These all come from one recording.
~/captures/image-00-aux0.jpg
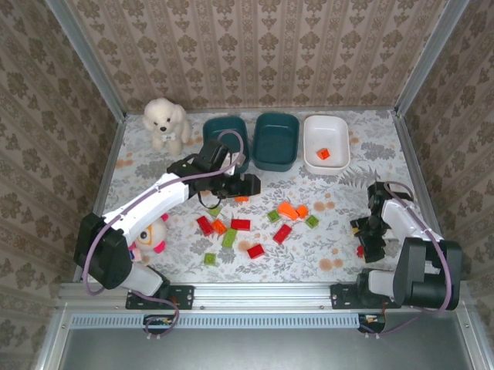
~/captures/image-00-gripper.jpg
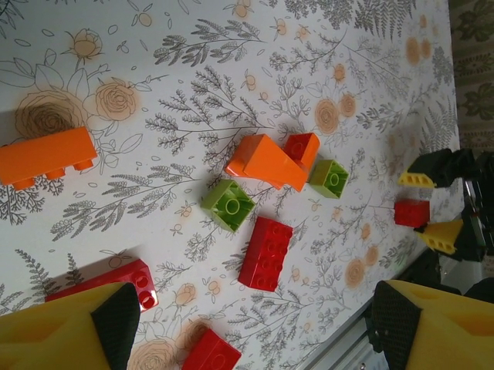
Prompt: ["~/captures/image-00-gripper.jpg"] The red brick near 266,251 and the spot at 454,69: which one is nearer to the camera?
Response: That would be the red brick near 266,251.

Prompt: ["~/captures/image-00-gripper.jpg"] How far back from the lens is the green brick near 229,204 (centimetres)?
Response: Maybe 24.9cm.

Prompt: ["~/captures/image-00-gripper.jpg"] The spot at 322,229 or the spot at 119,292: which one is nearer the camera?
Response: the spot at 119,292

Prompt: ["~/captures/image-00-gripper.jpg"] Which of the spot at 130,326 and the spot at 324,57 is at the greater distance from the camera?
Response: The farther one is the spot at 324,57.

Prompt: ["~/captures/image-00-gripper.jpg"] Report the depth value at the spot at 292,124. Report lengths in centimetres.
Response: Close to 30.9cm.

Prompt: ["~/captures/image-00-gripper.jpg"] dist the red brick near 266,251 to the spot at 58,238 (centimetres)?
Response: About 16.3cm, straight-line.

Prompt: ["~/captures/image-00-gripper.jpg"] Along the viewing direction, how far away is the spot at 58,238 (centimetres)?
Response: About 19.5cm.

